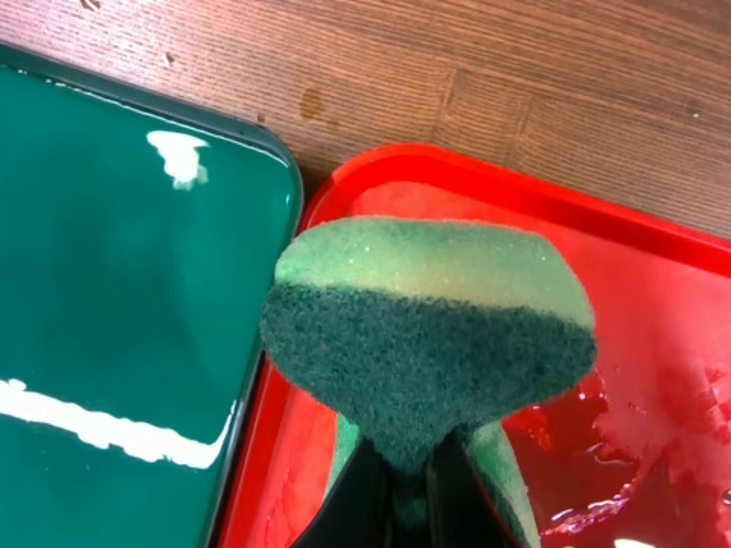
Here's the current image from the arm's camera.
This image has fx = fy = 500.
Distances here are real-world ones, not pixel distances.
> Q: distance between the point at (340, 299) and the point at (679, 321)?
roughly 22.7 centimeters
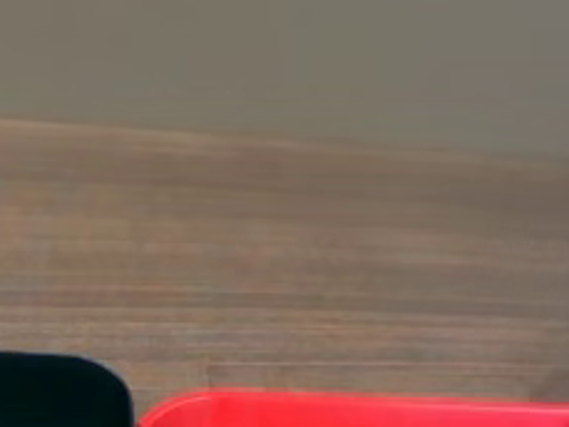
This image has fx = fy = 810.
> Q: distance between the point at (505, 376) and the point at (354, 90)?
roughly 28.0 centimeters
